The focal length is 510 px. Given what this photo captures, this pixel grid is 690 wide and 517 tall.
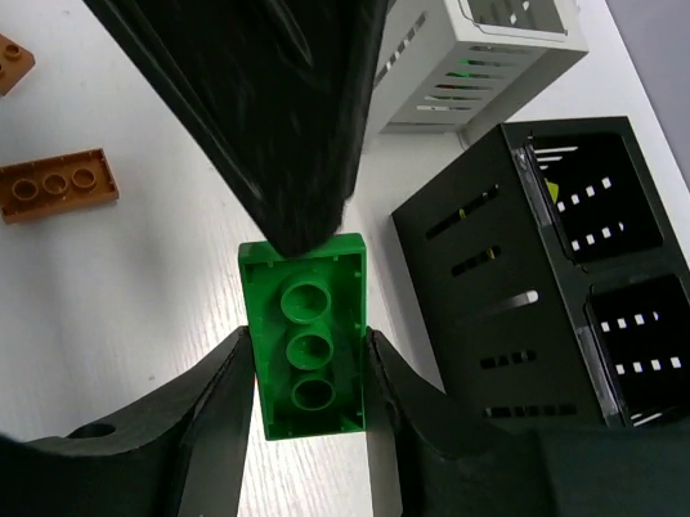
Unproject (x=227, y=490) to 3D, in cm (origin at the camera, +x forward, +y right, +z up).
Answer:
(10.3, -2.5, -4.9)

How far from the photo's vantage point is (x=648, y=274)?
28.5 centimetres

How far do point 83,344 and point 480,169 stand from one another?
0.821 feet

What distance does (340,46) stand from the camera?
3.49 inches

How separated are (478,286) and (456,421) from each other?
240 millimetres

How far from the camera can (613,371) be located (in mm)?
252

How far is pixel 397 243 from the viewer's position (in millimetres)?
385

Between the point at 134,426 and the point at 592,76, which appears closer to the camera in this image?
the point at 134,426

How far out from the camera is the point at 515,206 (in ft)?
0.91

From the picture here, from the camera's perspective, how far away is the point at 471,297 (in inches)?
12.59

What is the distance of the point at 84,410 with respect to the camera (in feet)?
0.89

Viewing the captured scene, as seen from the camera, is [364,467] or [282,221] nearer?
[282,221]

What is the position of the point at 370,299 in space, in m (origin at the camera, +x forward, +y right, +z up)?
(0.362, 0.018, -0.029)

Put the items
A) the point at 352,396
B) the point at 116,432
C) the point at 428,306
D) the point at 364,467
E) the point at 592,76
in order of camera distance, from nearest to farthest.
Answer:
the point at 116,432 → the point at 352,396 → the point at 364,467 → the point at 428,306 → the point at 592,76

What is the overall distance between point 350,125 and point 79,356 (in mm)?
253

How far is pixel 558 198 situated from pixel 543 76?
85 millimetres

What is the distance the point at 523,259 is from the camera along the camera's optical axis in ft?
0.91

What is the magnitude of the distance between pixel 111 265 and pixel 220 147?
24.2 centimetres

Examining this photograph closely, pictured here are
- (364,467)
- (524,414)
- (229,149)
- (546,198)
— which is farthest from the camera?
(364,467)

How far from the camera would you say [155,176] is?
329 millimetres

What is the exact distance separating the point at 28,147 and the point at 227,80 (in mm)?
277

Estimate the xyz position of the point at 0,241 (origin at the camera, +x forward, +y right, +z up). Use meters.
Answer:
(0.282, -0.197, 0.010)

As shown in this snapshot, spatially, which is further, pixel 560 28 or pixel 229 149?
pixel 560 28
